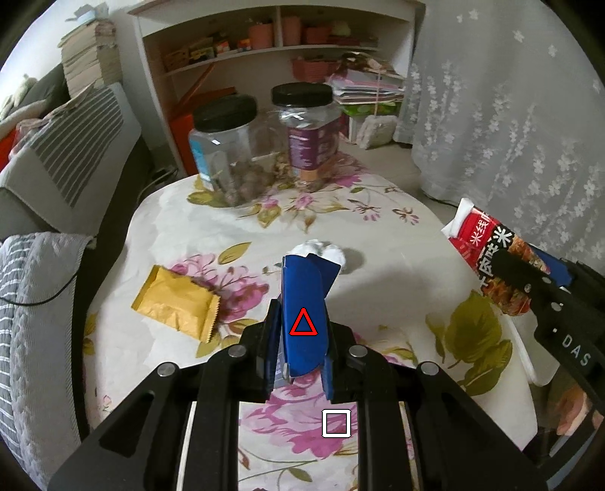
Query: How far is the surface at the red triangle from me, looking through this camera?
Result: Around 9 cm
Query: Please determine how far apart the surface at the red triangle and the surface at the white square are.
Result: Around 18 cm
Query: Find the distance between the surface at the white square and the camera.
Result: Around 19 cm
